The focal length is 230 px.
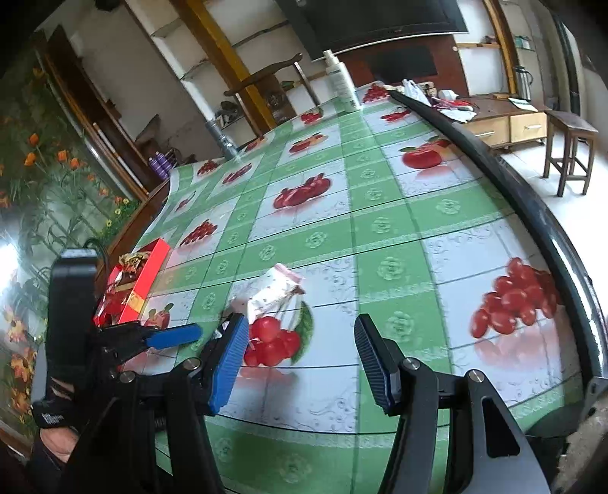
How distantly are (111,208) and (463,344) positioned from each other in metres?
1.71

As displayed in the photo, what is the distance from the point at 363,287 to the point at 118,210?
1.61 m

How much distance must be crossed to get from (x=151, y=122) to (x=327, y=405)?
2.13 metres

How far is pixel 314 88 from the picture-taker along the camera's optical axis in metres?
1.30

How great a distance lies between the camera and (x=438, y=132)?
0.26m

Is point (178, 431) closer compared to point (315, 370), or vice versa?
point (178, 431)

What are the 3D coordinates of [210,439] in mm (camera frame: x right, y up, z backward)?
(-72, -145, -135)

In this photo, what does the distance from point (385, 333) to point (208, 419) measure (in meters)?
0.16

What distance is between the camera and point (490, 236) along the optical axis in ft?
0.46

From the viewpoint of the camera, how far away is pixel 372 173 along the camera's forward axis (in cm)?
26.9

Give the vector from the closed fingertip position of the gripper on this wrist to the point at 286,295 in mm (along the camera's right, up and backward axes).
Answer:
(-14, 4, -74)

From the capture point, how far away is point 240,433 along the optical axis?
132mm

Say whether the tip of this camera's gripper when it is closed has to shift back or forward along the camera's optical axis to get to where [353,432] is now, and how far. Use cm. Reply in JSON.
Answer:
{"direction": "back", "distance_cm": 2.2}

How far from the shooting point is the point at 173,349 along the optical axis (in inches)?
8.77

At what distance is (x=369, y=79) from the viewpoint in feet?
4.01

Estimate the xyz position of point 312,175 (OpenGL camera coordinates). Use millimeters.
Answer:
(17, 120, -332)

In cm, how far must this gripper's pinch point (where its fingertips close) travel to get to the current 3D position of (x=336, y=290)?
6.0

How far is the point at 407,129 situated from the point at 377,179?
0.15 metres

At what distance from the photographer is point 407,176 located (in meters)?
0.23

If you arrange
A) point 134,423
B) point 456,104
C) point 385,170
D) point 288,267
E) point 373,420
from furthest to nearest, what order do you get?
point 456,104
point 385,170
point 288,267
point 373,420
point 134,423

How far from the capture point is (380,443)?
0.10 meters

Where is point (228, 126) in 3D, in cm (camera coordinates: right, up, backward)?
(-51.0, 91.4, -140.3)

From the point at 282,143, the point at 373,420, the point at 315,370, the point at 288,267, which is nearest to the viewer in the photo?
the point at 373,420

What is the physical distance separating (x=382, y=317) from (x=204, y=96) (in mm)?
1808

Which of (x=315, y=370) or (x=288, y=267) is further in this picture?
(x=288, y=267)

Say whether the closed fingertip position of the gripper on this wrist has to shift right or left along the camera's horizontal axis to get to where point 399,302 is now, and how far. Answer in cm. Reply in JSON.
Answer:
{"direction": "right", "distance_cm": 6.7}
